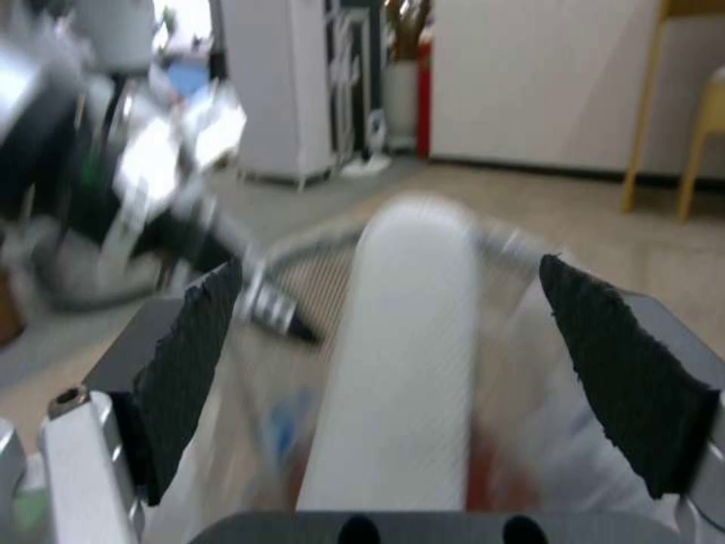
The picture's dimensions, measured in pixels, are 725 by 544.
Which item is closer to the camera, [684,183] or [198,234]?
[198,234]

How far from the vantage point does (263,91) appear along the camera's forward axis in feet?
6.901

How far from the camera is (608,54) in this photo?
179.2 centimetres

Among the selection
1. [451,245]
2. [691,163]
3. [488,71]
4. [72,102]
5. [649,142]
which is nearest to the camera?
[72,102]

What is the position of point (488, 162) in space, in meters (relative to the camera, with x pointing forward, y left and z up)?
(2.259, -0.763, 0.499)

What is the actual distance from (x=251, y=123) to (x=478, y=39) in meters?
1.378

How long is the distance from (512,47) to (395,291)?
2.156 meters

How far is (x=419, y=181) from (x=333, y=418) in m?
1.981

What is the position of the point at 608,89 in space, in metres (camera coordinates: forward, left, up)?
(1.821, -1.210, 0.677)

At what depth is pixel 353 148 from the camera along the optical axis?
256.6 centimetres

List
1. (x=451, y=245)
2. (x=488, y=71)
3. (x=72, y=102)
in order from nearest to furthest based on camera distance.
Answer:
(x=72, y=102), (x=451, y=245), (x=488, y=71)

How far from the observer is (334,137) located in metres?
2.354

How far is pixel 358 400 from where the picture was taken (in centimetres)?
23.5

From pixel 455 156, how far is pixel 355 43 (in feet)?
2.818

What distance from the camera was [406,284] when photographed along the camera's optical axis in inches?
9.36

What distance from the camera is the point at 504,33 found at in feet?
6.630

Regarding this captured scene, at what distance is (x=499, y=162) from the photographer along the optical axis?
2211 millimetres

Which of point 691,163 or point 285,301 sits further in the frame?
point 691,163

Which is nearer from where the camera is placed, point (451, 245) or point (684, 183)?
point (451, 245)

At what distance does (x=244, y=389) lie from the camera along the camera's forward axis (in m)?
0.247

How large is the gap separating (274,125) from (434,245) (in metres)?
2.070

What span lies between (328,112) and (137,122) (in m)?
2.135

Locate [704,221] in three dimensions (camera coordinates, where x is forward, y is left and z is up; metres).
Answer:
(1.409, -1.303, 0.143)
